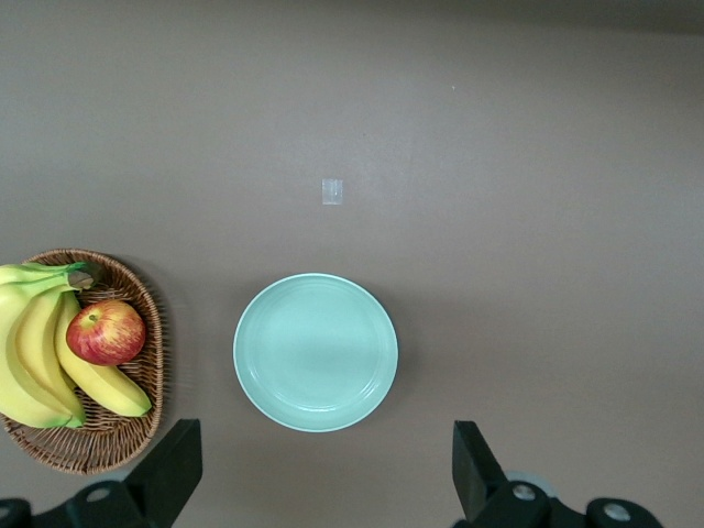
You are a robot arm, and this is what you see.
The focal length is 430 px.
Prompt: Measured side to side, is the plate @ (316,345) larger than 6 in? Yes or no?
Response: Yes

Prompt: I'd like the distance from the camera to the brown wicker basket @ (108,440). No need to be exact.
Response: Approx. 21 in

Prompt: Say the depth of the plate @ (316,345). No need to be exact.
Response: Approx. 21 in

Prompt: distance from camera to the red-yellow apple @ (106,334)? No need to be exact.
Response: Approx. 18 in

